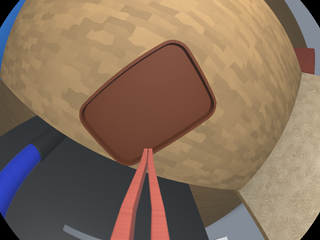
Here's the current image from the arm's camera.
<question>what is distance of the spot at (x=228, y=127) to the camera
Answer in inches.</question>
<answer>10.8 inches</answer>
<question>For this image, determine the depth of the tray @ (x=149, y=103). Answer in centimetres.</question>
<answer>22.8 centimetres</answer>
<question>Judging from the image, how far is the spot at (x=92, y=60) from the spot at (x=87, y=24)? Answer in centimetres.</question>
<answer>9.5 centimetres</answer>
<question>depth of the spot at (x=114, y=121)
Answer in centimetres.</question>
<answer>23.3 centimetres</answer>
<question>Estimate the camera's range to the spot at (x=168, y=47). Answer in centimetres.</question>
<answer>19.3 centimetres</answer>
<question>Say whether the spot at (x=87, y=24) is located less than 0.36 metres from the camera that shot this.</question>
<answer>yes</answer>
